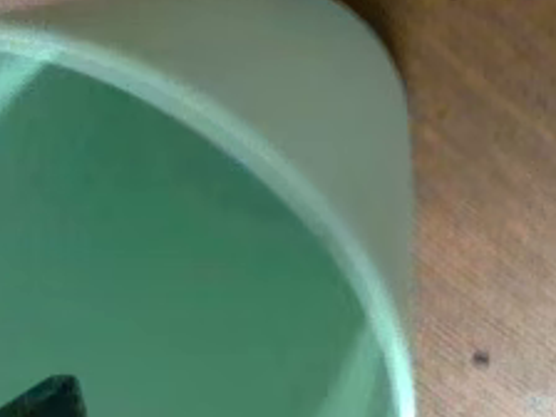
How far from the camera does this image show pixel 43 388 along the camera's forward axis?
3.73 inches

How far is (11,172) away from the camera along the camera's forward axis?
143 mm

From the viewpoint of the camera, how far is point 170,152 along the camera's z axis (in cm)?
16.5

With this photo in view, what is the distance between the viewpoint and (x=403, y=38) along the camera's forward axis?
15.2cm

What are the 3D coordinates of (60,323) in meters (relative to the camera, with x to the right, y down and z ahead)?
(-0.034, 0.018, 0.140)

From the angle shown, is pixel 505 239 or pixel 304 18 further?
pixel 505 239

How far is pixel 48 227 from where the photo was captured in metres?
0.147

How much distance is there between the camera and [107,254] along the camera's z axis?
0.153m

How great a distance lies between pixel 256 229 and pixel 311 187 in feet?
0.291

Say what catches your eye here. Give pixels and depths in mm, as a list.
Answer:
- pale green cup [85,254]: 150 mm

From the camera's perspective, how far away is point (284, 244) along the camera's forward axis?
0.536ft

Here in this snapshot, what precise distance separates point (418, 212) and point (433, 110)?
2.3cm

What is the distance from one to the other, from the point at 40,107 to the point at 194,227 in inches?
1.43

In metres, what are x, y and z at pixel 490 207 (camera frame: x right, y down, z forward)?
(0.044, 0.000, 0.162)

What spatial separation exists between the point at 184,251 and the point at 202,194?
0.041 ft

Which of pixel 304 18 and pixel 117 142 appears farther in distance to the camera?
pixel 117 142

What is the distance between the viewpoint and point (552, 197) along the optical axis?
0.157 meters

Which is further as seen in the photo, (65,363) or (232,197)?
(232,197)
